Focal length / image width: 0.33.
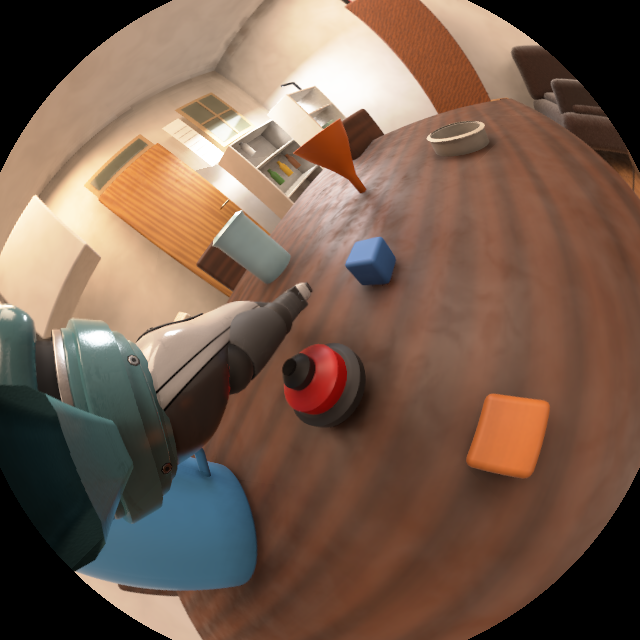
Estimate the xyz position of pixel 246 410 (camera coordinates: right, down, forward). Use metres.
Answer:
(-0.090, 0.111, 0.234)

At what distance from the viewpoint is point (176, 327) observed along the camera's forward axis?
0.064 metres

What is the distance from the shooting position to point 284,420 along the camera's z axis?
0.186 meters

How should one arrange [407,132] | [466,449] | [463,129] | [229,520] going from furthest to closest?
[407,132] → [463,129] → [229,520] → [466,449]

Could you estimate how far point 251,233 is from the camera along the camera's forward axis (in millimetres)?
326

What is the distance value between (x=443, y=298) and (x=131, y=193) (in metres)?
2.176

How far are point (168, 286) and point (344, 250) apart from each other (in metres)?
1.913

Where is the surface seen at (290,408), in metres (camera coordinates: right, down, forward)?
(-0.028, 0.085, 0.190)

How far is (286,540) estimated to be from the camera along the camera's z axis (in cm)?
10.7

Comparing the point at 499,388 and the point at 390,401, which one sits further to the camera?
the point at 390,401

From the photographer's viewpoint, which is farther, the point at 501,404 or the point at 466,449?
the point at 466,449

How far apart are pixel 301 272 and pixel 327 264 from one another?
0.183 feet

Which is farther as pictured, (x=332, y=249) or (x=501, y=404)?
(x=332, y=249)

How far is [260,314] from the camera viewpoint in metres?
0.104

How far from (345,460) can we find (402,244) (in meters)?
0.206

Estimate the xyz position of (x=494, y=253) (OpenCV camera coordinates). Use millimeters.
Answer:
(140, -53, 124)

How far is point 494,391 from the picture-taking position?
8.8 cm

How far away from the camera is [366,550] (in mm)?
75

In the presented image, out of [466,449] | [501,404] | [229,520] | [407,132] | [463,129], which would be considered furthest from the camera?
[407,132]

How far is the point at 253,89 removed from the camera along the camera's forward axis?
1.586 metres

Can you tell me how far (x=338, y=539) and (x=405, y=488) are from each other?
0.209ft

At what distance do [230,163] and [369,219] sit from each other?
1.905m

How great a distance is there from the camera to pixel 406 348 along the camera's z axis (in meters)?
0.145
